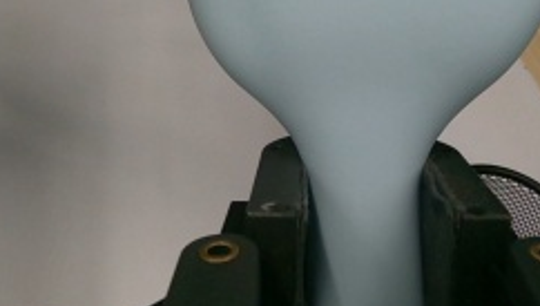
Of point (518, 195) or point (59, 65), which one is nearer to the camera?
point (518, 195)

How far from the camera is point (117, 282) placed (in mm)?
275

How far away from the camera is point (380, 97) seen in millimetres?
77

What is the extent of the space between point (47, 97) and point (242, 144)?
13.3cm

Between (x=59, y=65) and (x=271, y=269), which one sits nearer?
(x=271, y=269)

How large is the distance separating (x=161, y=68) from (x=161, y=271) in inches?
6.18

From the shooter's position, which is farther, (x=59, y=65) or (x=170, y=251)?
(x=59, y=65)

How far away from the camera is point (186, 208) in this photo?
1.005 feet

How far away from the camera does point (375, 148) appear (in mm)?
78

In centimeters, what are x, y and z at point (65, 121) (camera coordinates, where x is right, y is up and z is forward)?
(-13.3, 2.1, 32.8)

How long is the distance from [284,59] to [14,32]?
34.8 centimetres

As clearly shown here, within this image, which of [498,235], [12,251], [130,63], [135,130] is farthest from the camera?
[130,63]

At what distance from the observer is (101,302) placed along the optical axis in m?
0.268

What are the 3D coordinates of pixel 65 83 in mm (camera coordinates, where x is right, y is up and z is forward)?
(-140, 48, 345)

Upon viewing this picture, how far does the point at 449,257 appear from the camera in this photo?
0.229 feet

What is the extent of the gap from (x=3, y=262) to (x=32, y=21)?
188 mm

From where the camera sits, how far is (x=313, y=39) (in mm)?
75

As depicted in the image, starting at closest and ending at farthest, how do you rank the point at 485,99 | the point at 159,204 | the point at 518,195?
the point at 518,195
the point at 159,204
the point at 485,99

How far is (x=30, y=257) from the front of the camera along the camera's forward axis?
276mm

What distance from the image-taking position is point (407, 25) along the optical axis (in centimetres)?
7.3

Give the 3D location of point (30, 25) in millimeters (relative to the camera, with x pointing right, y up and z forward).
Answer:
(-176, 94, 368)

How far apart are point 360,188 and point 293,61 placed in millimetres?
23
